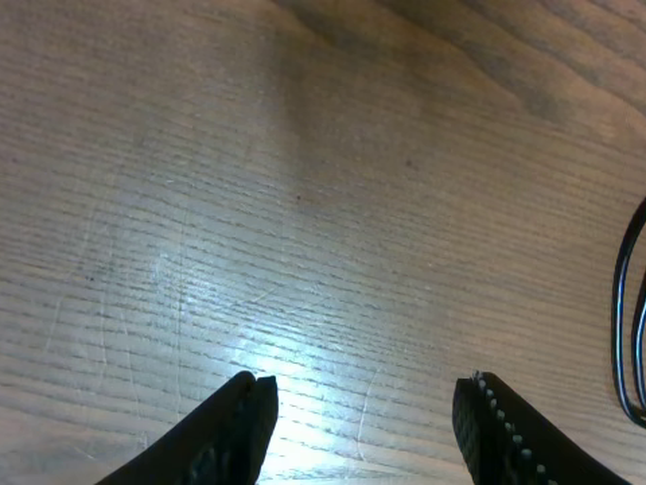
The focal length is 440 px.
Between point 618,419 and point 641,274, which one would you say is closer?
point 641,274

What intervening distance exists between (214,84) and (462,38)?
95mm

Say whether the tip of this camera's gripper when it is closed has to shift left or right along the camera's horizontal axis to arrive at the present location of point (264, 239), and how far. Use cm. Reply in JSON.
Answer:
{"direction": "left", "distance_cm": 3.2}

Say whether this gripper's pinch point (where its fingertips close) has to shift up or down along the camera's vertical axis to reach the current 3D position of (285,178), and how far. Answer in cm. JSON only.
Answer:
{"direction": "up", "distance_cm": 5.9}

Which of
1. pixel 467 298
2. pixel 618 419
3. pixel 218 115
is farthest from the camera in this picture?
pixel 618 419

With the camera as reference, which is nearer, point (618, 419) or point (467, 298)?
point (467, 298)

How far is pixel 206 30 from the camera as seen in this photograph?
0.525ft

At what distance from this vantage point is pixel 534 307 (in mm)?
195

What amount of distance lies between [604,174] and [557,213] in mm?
27

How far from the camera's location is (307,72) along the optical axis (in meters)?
0.165

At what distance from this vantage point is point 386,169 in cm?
17.6

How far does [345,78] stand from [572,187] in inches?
4.28

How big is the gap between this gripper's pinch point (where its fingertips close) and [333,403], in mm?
115

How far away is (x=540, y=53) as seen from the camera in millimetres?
166

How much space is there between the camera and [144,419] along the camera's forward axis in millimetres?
199

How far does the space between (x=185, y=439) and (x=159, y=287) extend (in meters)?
0.126

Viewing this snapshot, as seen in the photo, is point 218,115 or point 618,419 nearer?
point 218,115

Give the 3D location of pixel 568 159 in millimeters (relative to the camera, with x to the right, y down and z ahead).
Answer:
(106, -36, 178)

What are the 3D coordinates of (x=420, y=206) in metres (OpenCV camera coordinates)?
(0.041, -0.015, 0.180)

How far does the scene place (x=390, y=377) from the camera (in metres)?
0.201

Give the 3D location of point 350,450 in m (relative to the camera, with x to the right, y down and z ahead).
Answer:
(0.014, 0.100, 0.210)

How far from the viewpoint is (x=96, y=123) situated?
0.547 ft

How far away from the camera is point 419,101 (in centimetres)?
16.9

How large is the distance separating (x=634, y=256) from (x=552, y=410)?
0.087 meters

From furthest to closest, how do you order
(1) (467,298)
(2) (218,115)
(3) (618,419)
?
(3) (618,419) → (1) (467,298) → (2) (218,115)

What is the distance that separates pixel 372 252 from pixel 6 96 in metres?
0.144

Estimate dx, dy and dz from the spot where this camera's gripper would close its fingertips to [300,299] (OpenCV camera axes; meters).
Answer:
(-0.018, -0.010, 0.094)
